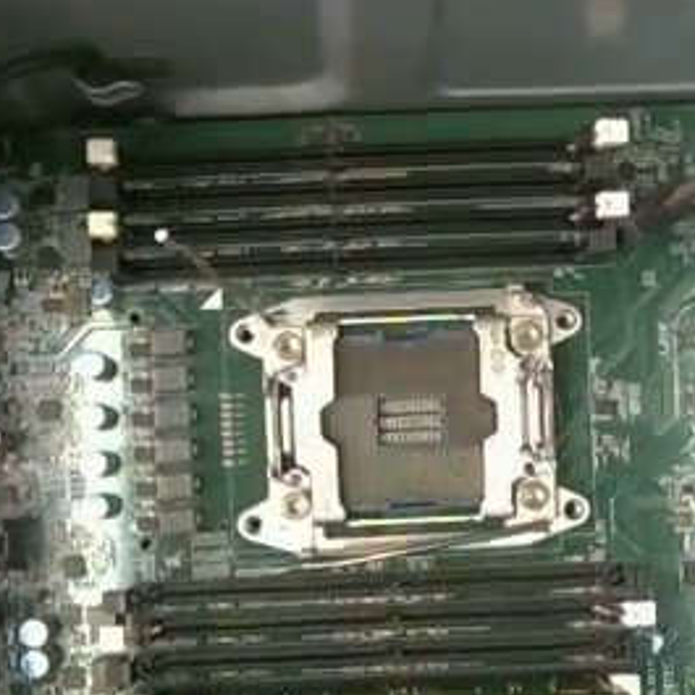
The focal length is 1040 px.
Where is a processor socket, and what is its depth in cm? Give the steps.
Pixel: (405, 399)
Edges: (268, 429), (551, 414)
Size in the image = √((551 - 268)² + (429 - 414)²) = 283 px
Physical size ≈ 8.3 cm
Depth = focal length · physical size / size in the image = 1040 · 8.3 / 283 = 30.5 cm
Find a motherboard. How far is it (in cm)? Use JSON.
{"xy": [365, 470], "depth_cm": 30.5}
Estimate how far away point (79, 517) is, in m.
0.307
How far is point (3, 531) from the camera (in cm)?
29.6
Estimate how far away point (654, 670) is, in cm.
31.0
